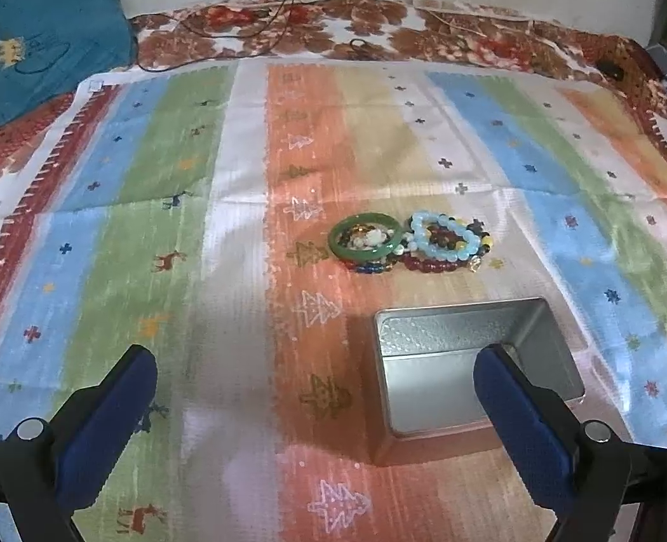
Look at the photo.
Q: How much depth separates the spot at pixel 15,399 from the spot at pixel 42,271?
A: approx. 3.9in
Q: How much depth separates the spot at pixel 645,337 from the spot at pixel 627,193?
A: approx. 6.7in
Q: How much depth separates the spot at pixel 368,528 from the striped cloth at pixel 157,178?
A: approx. 8.7in
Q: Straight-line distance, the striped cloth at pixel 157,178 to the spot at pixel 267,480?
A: approx. 14.6in
